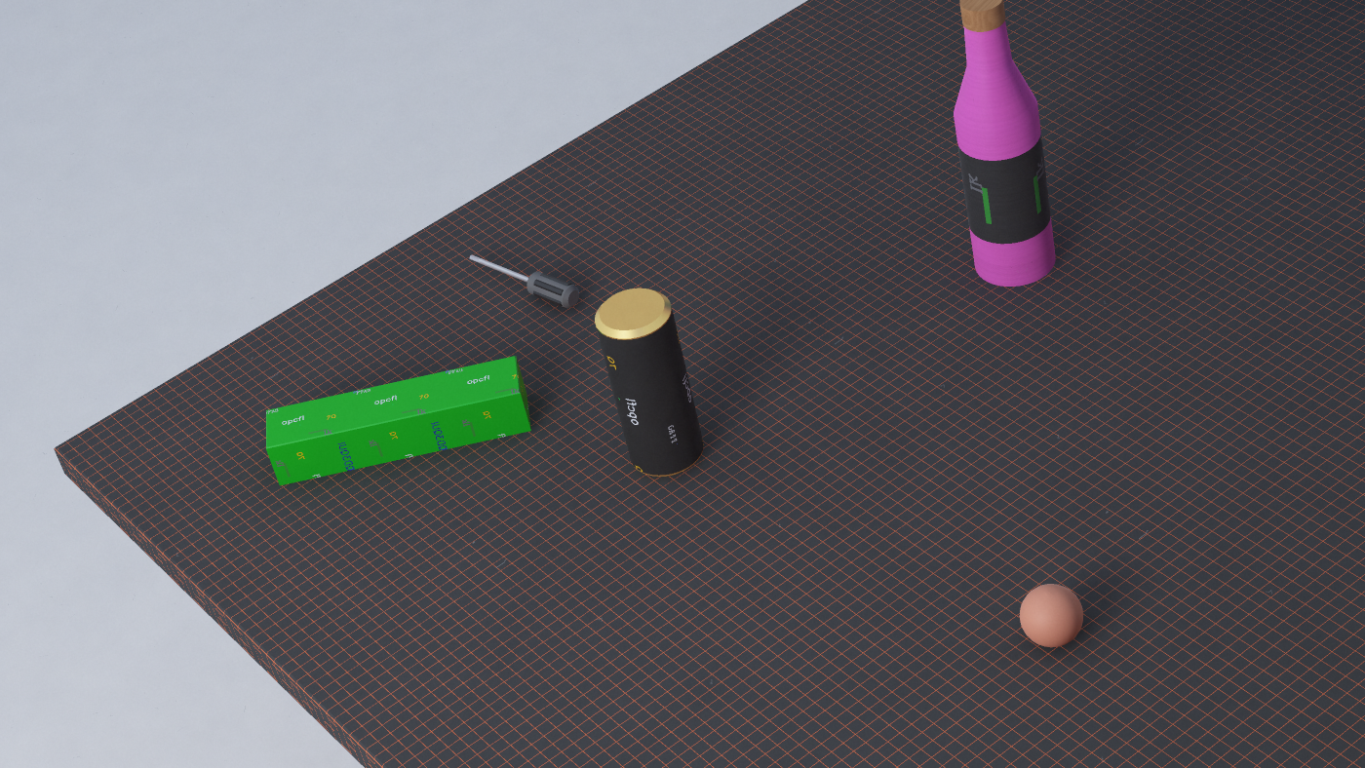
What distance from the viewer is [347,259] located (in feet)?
10.886

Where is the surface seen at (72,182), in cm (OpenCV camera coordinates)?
(-80.0, -26.4, 356.2)

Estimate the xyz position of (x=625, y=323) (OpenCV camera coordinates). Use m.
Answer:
(-0.038, -0.041, 1.827)

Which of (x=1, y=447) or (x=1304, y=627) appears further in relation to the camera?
(x=1, y=447)

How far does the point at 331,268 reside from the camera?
3.310 meters

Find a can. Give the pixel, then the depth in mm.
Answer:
[649,381], 1844 mm

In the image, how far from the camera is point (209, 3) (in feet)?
12.649

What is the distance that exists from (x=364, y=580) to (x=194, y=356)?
140.2 centimetres

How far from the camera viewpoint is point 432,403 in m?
1.953

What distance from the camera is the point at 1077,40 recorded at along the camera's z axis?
7.295 feet

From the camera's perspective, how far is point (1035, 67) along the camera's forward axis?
2.204m

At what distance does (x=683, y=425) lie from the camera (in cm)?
188.0

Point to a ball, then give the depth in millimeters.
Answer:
[1051, 615], 1689 millimeters

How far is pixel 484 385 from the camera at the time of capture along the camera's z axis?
195.9 centimetres

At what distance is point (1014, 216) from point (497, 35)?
1.798 m

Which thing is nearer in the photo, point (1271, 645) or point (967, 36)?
point (1271, 645)

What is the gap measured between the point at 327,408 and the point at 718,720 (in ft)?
1.393

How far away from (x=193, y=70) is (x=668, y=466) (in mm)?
2005

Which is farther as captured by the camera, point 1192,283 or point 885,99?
point 885,99
